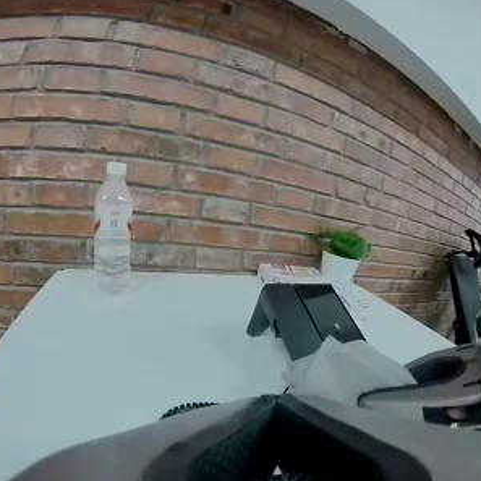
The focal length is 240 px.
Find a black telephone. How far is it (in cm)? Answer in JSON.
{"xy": [303, 314], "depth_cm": 30.6}
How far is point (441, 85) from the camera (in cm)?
53.4
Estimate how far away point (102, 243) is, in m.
0.355
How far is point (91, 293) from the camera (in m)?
0.387
